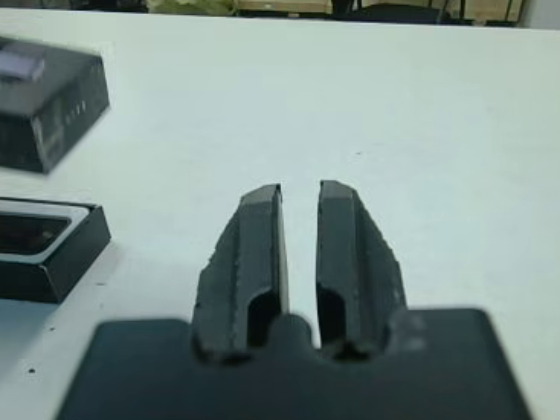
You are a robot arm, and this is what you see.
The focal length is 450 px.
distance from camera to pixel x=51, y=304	20 centimeters.
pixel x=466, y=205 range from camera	26 centimeters.
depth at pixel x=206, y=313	8 centimeters.
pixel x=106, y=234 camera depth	23 centimeters.
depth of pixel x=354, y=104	39 centimeters.
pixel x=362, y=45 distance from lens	54 centimeters.
